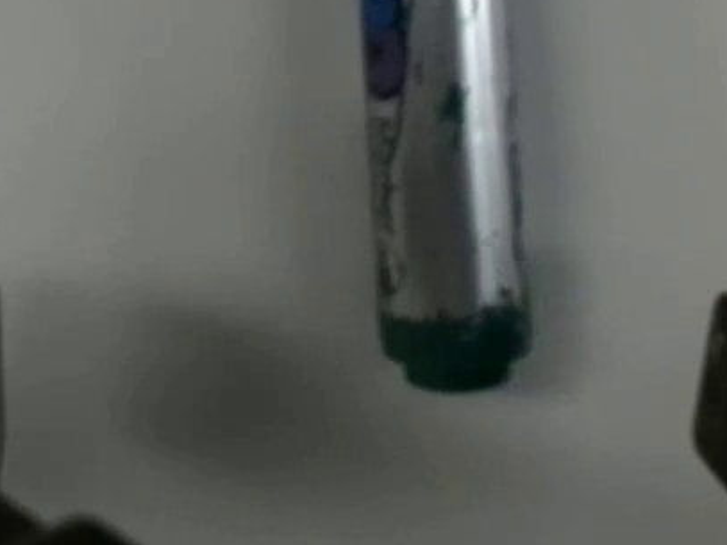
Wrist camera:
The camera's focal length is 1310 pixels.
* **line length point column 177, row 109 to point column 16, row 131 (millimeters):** 23
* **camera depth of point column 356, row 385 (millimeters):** 193
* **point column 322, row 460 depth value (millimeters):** 196
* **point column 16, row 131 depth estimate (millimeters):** 178
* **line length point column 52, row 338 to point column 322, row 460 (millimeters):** 43
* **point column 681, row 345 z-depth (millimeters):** 195
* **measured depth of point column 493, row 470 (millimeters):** 199
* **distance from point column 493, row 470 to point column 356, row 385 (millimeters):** 24
